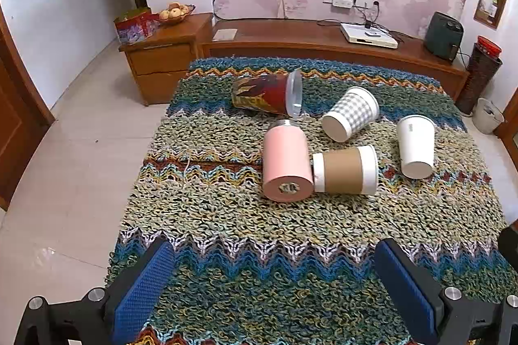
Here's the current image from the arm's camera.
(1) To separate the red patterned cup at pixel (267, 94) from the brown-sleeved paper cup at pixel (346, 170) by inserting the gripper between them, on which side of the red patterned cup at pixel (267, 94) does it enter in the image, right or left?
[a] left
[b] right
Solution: b
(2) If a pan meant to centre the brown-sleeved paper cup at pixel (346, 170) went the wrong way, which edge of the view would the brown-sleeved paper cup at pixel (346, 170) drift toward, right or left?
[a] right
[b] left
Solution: a
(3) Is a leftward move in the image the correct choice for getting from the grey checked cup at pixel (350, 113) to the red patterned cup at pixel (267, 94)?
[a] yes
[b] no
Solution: a
